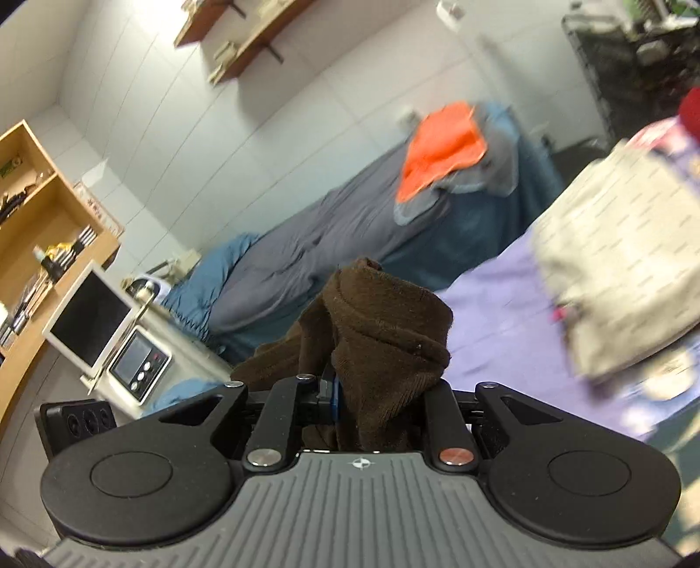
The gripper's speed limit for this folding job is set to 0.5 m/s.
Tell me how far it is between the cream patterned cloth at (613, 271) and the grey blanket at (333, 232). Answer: It comes to 0.94 m.
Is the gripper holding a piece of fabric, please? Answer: Yes, the gripper is holding a piece of fabric.
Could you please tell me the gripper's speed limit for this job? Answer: The gripper's speed limit is 0.5 m/s.
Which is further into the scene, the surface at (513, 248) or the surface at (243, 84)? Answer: the surface at (243, 84)
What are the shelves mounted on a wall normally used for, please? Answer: They are normally used for storing or displaying items.
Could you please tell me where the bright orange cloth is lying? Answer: On the bed by the wall
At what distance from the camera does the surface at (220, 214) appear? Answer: Maybe 2.05 m.
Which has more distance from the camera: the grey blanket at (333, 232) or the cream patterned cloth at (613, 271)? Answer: The grey blanket.
